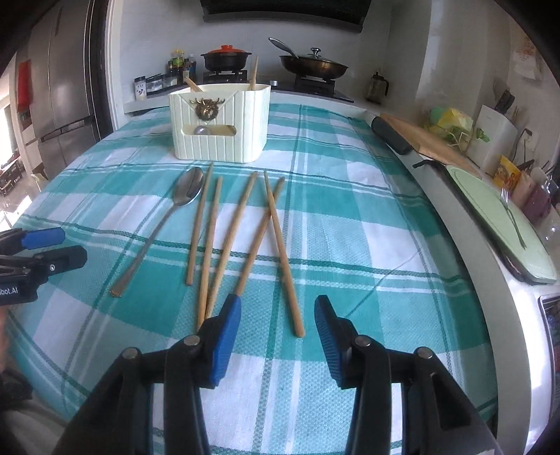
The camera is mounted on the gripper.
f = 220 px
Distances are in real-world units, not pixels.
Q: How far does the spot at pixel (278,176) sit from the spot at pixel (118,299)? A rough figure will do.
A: 27 centimetres
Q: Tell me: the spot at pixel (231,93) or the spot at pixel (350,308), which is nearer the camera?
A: The spot at pixel (350,308)
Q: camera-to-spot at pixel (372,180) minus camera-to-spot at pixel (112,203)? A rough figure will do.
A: 9 centimetres
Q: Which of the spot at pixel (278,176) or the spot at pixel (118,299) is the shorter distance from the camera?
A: The spot at pixel (118,299)
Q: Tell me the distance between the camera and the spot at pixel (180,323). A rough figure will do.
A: 15 centimetres
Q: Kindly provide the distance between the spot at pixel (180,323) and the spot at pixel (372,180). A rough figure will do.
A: 36 centimetres
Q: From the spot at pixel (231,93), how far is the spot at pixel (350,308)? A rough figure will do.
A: 31 centimetres
